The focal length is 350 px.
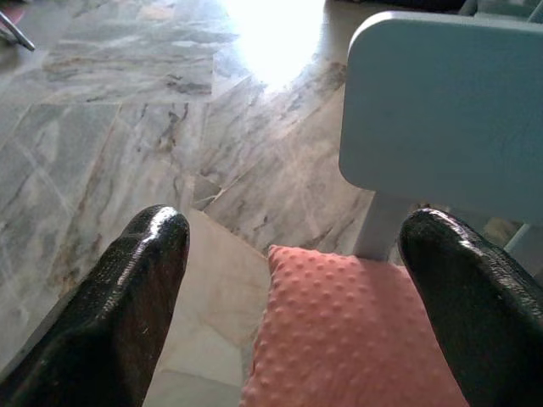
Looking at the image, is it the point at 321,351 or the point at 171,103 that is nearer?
the point at 321,351

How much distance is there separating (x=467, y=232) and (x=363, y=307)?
36.0cm

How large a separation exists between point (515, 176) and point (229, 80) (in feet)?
3.691

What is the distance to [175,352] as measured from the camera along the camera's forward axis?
0.756 metres

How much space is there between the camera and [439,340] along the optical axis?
8.6 centimetres

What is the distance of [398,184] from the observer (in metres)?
0.395

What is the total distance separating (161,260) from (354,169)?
343 mm

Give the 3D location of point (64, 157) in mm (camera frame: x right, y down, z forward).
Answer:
(-639, -151, 1049)

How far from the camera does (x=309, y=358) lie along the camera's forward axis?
1.289 ft

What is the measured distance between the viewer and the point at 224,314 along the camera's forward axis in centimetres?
80.4

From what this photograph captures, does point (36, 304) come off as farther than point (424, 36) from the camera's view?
Yes

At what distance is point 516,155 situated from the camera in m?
0.338

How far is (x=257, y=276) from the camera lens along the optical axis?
0.855 metres

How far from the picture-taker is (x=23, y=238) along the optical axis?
2.924ft

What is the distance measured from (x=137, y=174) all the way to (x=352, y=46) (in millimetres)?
850

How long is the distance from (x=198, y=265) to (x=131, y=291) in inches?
32.56

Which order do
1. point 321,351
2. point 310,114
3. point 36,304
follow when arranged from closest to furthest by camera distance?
point 321,351, point 36,304, point 310,114

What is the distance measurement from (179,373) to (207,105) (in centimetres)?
85.5

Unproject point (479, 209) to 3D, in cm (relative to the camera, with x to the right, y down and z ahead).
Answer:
(23.4, 0.3, 38.9)

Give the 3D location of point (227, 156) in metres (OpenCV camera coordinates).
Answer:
(-0.141, -0.155, 1.071)

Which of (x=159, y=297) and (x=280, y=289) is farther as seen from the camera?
(x=280, y=289)

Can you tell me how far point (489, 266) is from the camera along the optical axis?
68mm

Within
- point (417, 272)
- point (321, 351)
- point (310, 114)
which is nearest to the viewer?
point (417, 272)
